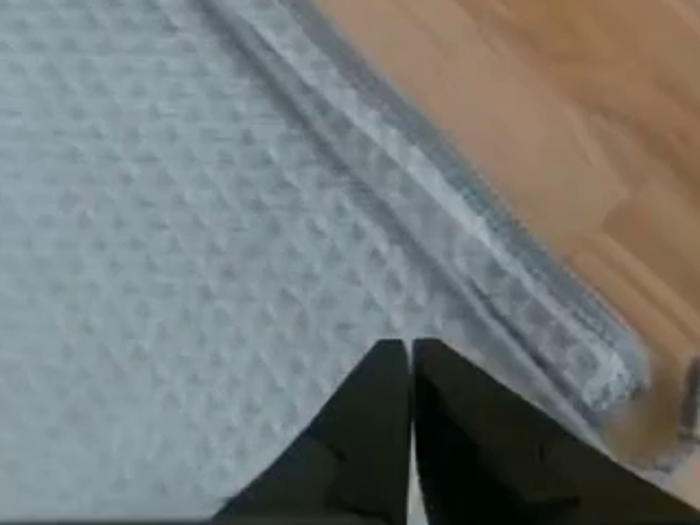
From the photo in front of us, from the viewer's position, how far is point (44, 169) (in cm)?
17.4

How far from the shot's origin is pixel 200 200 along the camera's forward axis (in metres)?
0.168

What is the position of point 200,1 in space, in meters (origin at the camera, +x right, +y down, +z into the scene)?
(-0.035, -0.061, 0.165)

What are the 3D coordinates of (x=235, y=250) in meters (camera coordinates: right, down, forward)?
(-0.027, -0.003, 0.167)

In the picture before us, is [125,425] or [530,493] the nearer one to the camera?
[530,493]

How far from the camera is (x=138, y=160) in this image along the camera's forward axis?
17.0 cm

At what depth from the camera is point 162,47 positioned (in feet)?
0.549

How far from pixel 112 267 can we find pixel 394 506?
0.128 meters

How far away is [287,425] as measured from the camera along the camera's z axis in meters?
0.167

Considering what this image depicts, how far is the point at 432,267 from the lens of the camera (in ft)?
0.522

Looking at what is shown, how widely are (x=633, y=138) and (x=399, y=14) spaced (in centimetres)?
5.7

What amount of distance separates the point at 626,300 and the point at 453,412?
0.087 m

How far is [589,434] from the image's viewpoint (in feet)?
0.506

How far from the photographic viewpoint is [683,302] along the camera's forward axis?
0.150m

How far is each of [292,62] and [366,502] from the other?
0.122 m

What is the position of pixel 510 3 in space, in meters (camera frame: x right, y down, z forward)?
(0.035, -0.056, 0.153)

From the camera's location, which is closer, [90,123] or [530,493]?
[530,493]

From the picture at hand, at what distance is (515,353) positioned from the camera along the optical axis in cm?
15.6

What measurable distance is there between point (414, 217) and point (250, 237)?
38 mm

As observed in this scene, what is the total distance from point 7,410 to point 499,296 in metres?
0.125
